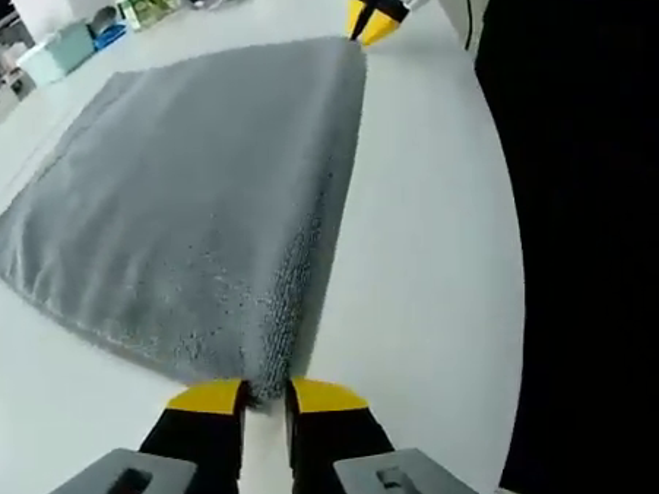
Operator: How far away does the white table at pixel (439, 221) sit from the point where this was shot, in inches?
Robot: 6.5 inches
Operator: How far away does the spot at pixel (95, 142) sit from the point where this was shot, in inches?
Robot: 9.8 inches
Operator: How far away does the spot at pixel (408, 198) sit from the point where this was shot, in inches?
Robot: 6.9 inches
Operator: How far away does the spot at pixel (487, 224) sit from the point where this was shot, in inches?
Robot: 6.4 inches
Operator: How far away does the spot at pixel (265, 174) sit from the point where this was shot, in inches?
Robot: 7.5 inches
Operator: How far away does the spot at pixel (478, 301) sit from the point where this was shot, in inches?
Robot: 5.5 inches
